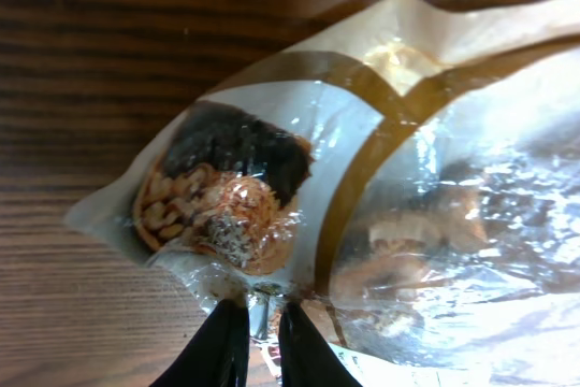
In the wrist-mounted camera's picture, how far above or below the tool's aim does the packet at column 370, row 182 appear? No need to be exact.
43 millimeters up.
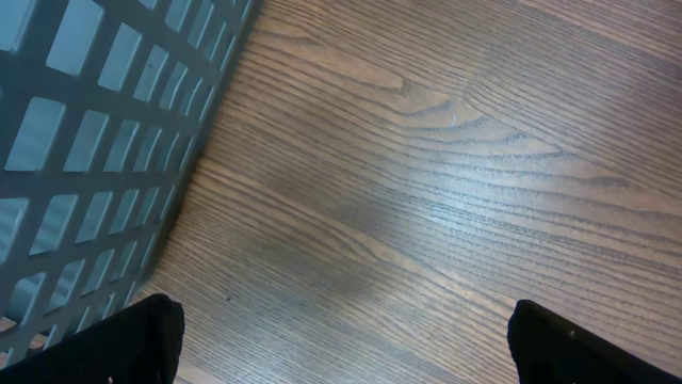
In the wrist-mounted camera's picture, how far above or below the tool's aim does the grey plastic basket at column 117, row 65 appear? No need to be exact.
58 millimeters up.
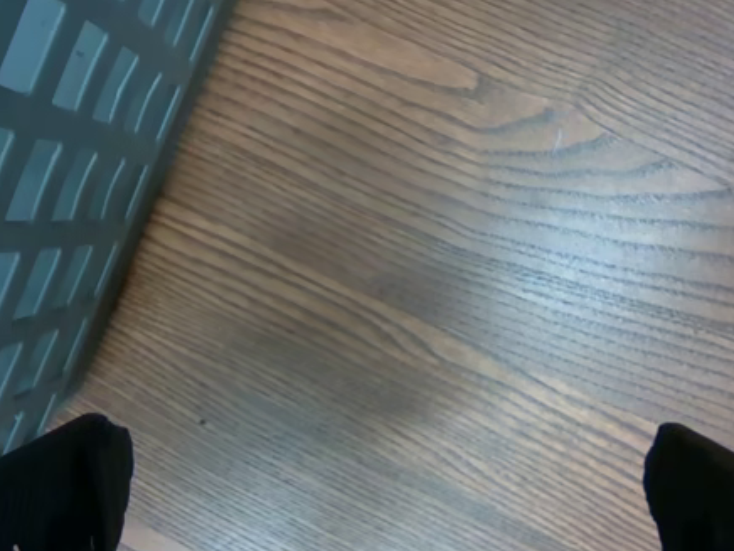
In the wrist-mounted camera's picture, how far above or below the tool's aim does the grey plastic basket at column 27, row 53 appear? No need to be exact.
57 millimeters up.
